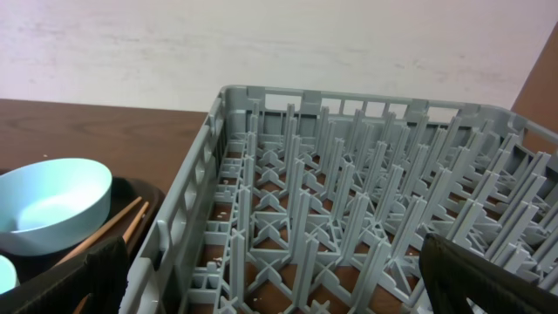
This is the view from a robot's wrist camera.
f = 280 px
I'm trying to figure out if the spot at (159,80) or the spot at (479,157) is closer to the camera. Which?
From the camera's viewpoint, the closer of the spot at (159,80) and the spot at (479,157) is the spot at (479,157).
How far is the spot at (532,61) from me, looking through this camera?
The spot at (532,61) appears at a camera distance of 21.8in.
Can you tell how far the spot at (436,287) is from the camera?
Relative to the camera, the spot at (436,287) sits at a depth of 3.2in.
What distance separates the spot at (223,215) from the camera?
Along the camera's viewing axis, the spot at (223,215) is 13.6in out.
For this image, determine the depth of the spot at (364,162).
The image puts the spot at (364,162) at a depth of 17.4in.
